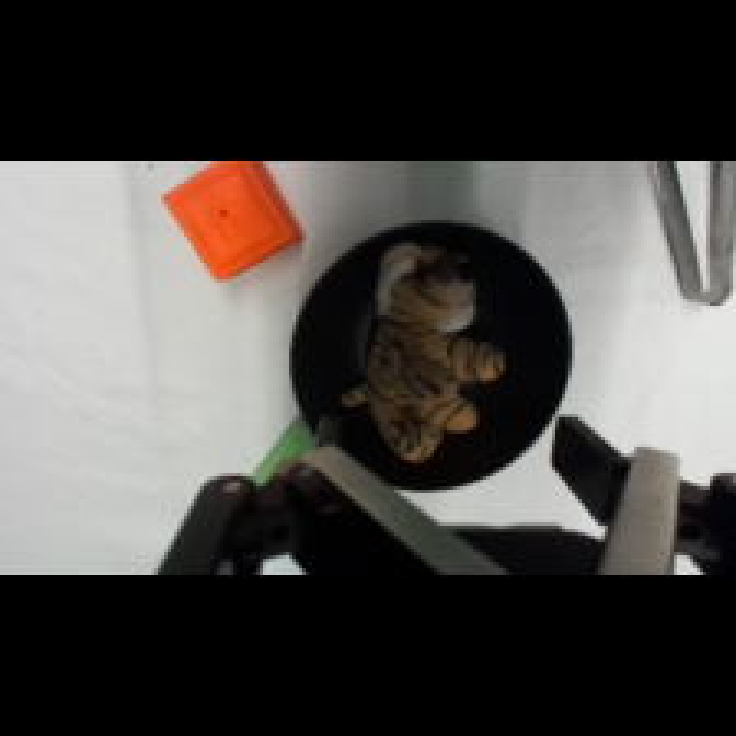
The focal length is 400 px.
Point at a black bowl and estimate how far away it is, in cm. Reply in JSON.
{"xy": [524, 313], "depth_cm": 27.1}
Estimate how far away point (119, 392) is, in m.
0.318
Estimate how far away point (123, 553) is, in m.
0.367
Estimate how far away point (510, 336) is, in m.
0.289
